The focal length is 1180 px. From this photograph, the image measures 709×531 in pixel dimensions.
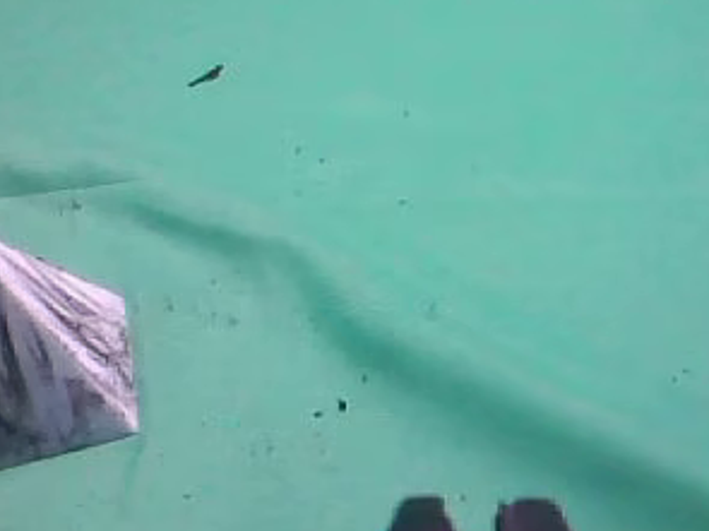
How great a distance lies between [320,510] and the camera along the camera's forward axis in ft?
0.975

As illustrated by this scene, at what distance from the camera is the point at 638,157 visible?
0.392 meters

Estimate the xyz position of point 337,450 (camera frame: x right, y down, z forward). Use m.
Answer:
(-0.004, 0.048, 0.312)

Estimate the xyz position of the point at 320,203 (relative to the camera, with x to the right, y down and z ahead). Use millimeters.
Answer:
(-11, -21, 400)

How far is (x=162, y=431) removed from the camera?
0.327m

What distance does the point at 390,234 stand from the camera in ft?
1.247

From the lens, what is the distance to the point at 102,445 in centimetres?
32.6

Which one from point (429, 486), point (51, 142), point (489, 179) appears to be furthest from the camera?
point (51, 142)

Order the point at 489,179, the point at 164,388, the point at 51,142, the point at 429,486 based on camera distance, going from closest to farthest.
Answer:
1. the point at 429,486
2. the point at 164,388
3. the point at 489,179
4. the point at 51,142

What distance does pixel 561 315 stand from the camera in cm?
33.8

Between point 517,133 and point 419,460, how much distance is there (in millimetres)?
152

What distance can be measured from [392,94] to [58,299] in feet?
0.525

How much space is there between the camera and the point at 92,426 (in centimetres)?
32.9

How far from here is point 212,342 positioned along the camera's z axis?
352 millimetres

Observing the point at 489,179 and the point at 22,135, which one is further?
the point at 22,135

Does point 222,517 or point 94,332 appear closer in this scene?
point 222,517

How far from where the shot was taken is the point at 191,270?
380mm

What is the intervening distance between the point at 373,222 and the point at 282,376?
0.073 metres

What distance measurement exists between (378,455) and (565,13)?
0.243m

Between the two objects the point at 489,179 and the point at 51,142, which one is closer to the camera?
the point at 489,179

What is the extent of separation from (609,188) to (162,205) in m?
0.151

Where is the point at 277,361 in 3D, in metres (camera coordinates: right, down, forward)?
(-0.022, 0.027, 0.342)

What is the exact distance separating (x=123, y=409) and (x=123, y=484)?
0.081 feet
